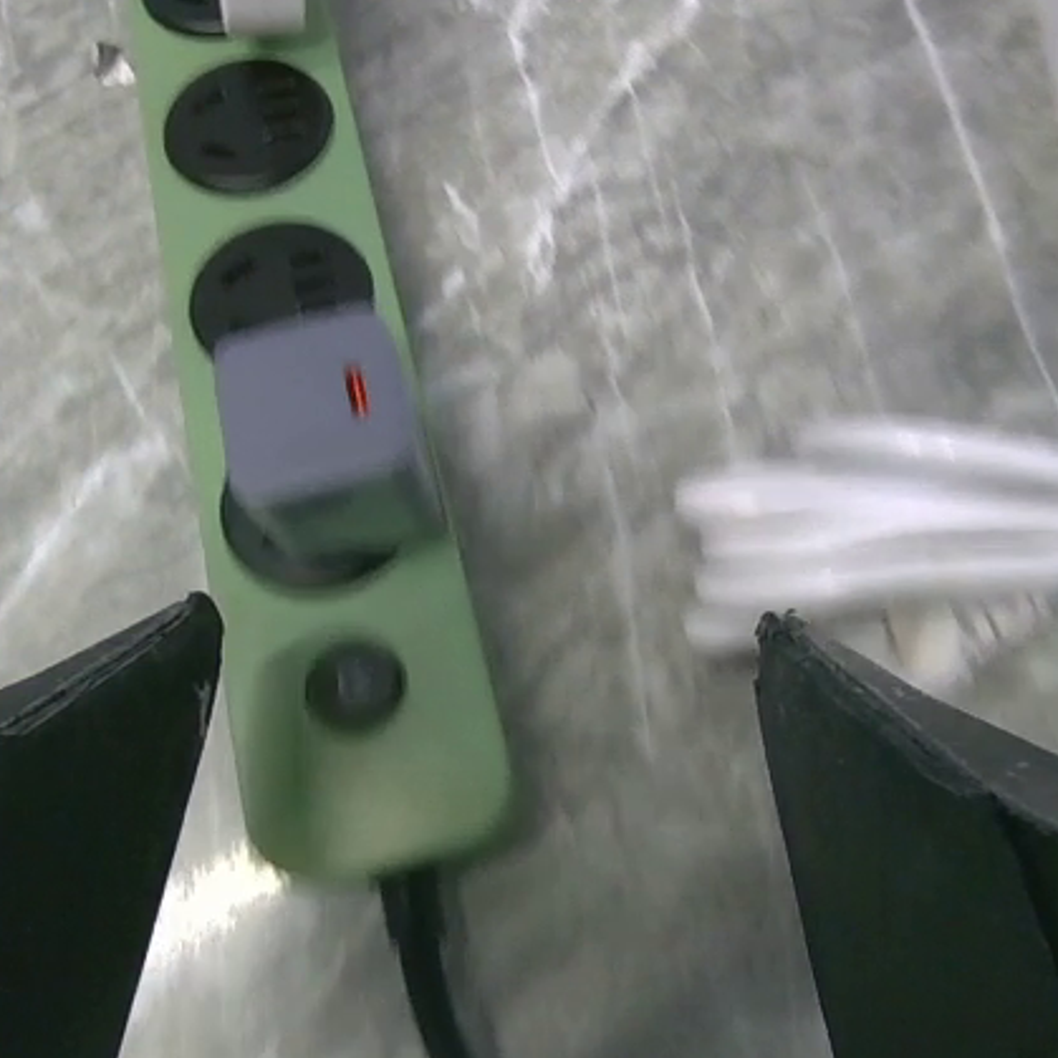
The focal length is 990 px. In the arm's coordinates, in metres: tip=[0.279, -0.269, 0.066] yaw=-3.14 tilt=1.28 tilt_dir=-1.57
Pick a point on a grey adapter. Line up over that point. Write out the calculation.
Grey adapter: at (329, 468)
Spot straight below the gripper: (488, 670)
Gap right in the picture ≈ -0.024 m
Gap up in the picture ≈ 0.021 m
Picture right, in the arm's axes = (cos(yaw), sin(yaw)) = (cos(-3.14), sin(-3.14)) = (-1.000, -0.002)
Picture up, in the arm's axes = (-sin(yaw), cos(yaw)) = (0.002, -1.000)
Move = gap right · picture right + gap up · picture up = -0.024 · (-1.000, -0.002) + 0.021 · (0.002, -1.000) = (0.024, -0.021) m
New position = tip + move = (0.279, -0.269) + (0.024, -0.021) = (0.303, -0.290) m
Distance to move = √(0.024² + (-0.021)²) = 0.032 m
Already lined up (within 0.02 m)? 0.032 ≥ 0.02, so no
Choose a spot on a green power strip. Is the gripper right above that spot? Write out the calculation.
Green power strip: at (395, 796)
Spot straight below the gripper: (488, 670)
Gap right in the picture ≈ -0.015 m
Gap up in the picture ≈ -0.021 m
Picture right, in the arm's axes = (cos(yaw), sin(yaw)) = (cos(-3.14), sin(-3.14)) = (-1.000, -0.002)
Picture up, in the arm's axes = (-sin(yaw), cos(yaw)) = (0.002, -1.000)
Move = gap right · picture right + gap up · picture up = -0.015 · (-1.000, -0.002) + (-0.021) · (0.002, -1.000) = (0.015, 0.021) m
New position = tip + move = (0.279, -0.269) + (0.015, 0.021) = (0.294, -0.248) m
Distance to move = √(0.015² + 0.021²) = 0.026 m
Lined up (within 0.02 m)? 0.026 ≥ 0.02, so no
